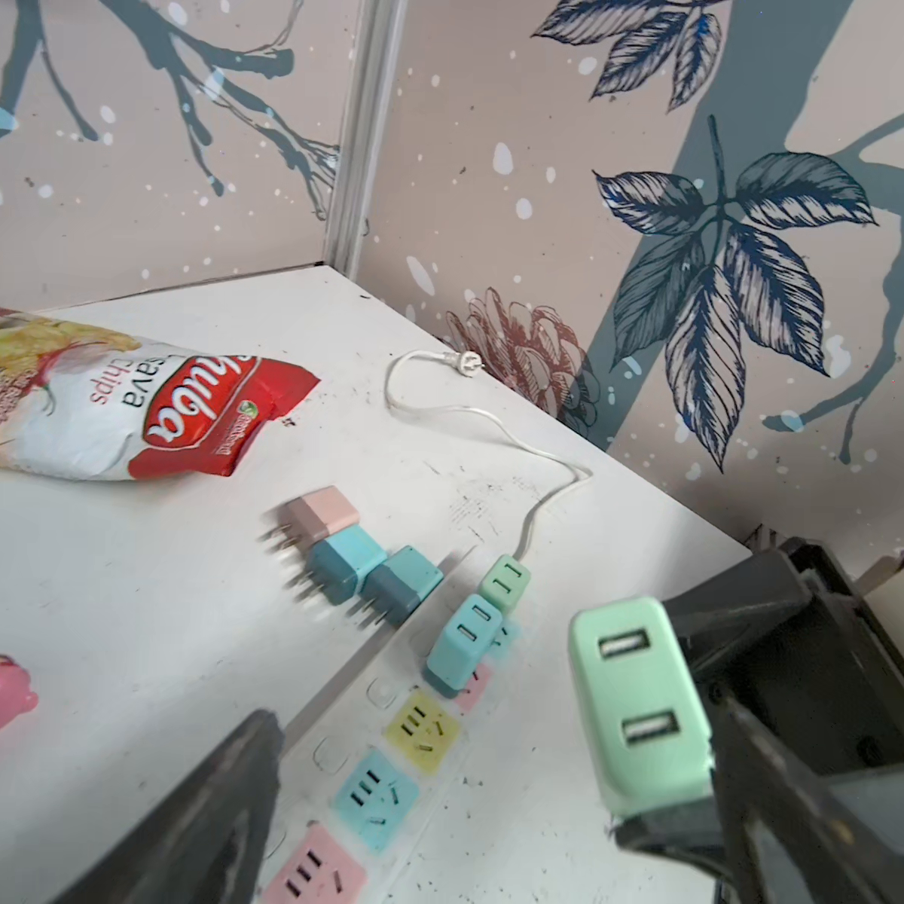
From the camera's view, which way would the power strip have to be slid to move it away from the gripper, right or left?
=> Left.
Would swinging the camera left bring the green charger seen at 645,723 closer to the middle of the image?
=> No.
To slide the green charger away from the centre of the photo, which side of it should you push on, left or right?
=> Left.
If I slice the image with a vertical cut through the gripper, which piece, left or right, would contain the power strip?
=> Left.
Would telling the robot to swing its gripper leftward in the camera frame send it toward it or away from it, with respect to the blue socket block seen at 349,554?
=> Toward it.
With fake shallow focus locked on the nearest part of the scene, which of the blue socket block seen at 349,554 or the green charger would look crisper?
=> The green charger.
